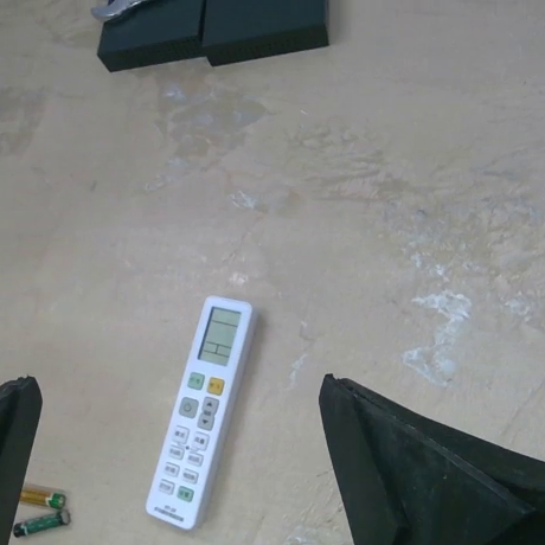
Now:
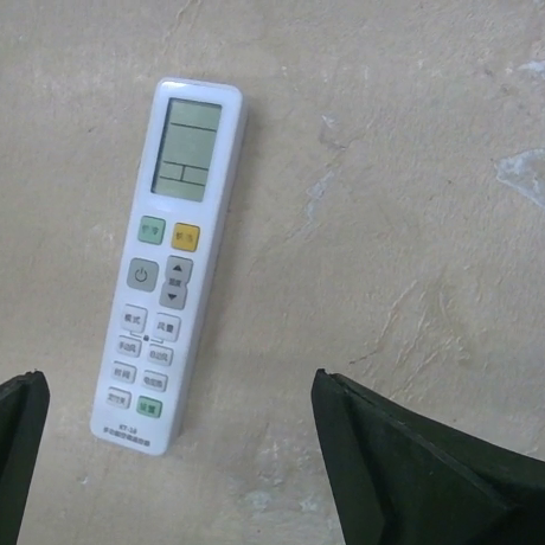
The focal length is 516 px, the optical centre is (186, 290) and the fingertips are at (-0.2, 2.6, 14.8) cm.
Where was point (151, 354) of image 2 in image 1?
[189, 458]
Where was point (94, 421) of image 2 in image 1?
[148, 502]
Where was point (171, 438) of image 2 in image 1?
[197, 518]
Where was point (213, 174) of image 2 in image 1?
[234, 350]
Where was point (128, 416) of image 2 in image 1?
[171, 500]
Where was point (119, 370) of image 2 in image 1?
[168, 467]
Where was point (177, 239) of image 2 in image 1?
[210, 387]
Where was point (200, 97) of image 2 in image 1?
[229, 307]
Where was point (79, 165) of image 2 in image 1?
[157, 341]
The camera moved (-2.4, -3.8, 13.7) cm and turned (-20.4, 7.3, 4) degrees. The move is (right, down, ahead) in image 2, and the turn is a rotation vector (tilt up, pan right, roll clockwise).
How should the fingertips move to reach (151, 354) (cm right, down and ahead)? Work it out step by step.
In image 1: (189, 458)
Lens distortion: small
Corrected for the turn = (189, 458) rotated by (20.4, -7.3, -4) degrees = (129, 271)
Parallax in y = 271 − 354 = -83 px
Pixels from centre = 271 − 290 = -19 px
Depth = (focal length × move down − pixels from centre × move ahead) / parallax = (516 × (-3.8) − (-19) × 13.7) / (-83) = (-1960.8 − (-260.3)) / (-83) = -1700.5 / (-83) = 20.5 cm
Right of the camera = (x − centre x) × depth / focal length = (151 − 186) × 20.5 / 516 = -1.4 cm
Down from the camera = (y − centre y) × depth / focal length = (354 − 290) × 20.5 / 516 = 2.5 cm
Offset = (right, down, depth) − fingertips = (-1.4, 2.5, 20.5) − (-0.2, 2.6, 14.8) = (-1.2, -0.1, 5.7) cm
If I closed now, would that point be between the fingertips? no
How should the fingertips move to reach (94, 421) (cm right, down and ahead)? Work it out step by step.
In image 1: (148, 502)
Lens distortion: small
Corrected for the turn = (148, 502) rotated by (20.4, -7.3, -4) degrees = (94, 313)
Parallax in y = 313 − 421 = -108 px
Pixels from centre = 313 − 290 = 23 px
Depth = (focal length × move down − pixels from centre × move ahead) / parallax = (516 × (-3.8) − 23 × 13.7) / (-108) = (-1960.8 − 315.1) / (-108) = -2275.9 / (-108) = 21.1 cm
Right of the camera = (x − centre x) × depth / focal length = (94 − 186) × 21.1 / 516 = -3.8 cm
Down from the camera = (y − centre y) × depth / focal length = (421 − 290) × 21.1 / 516 = 5.4 cm
Offset = (right, down, depth) − fingertips = (-3.8, 5.4, 21.1) − (-0.2, 2.6, 14.8) = (-3.6, 2.8, 6.3) cm
If I closed now, would that point be between the fingertips? no
